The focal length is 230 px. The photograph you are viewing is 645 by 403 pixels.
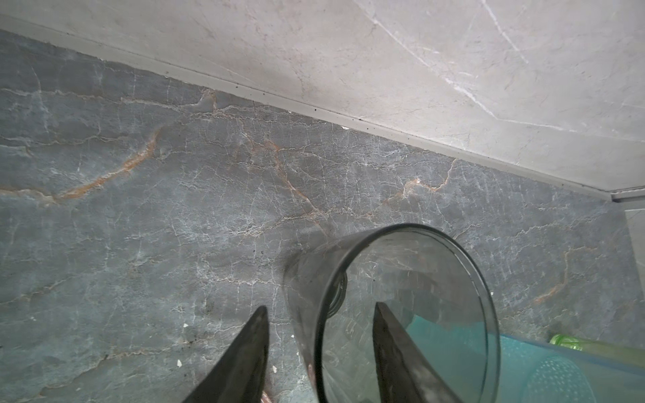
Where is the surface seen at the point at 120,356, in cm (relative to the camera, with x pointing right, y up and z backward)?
(-14.1, -10.8, -15.8)

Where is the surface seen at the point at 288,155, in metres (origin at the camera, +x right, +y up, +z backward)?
(-0.034, 0.036, -0.227)

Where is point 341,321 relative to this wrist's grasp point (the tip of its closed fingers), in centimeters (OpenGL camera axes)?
(1.8, -6.4, -11.8)

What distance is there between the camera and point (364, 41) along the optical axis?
0.183 meters

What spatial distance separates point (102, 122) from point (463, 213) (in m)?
0.381

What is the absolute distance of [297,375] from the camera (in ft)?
0.629

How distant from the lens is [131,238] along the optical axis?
17.3 centimetres

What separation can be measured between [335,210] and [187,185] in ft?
0.446

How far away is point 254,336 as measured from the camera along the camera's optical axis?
7.6 cm

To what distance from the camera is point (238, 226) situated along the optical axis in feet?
0.652

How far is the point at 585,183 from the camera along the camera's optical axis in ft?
1.303

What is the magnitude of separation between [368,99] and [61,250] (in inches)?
11.07

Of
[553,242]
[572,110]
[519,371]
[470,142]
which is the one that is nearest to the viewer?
[519,371]

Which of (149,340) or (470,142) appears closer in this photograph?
(149,340)

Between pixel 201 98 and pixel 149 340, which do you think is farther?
pixel 201 98

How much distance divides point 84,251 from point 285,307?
0.154 m

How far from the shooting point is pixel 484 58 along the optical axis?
192 mm

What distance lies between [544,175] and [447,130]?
0.219 meters

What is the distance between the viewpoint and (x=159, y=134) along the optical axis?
0.192m

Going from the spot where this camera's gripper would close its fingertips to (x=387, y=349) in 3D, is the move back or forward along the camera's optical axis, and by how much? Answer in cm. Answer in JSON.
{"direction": "back", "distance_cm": 1.8}

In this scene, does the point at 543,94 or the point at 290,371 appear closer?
the point at 290,371

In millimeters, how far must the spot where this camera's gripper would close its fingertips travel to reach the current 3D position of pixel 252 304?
119

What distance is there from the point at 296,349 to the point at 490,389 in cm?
14.9

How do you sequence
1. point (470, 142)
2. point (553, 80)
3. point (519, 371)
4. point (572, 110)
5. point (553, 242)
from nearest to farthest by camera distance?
point (519, 371)
point (553, 80)
point (572, 110)
point (470, 142)
point (553, 242)

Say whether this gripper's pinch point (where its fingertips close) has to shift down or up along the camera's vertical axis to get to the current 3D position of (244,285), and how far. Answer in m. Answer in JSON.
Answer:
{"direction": "down", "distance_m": 0.023}

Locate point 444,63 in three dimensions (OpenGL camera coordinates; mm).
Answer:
(107, 106, -198)

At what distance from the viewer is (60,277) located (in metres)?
0.156
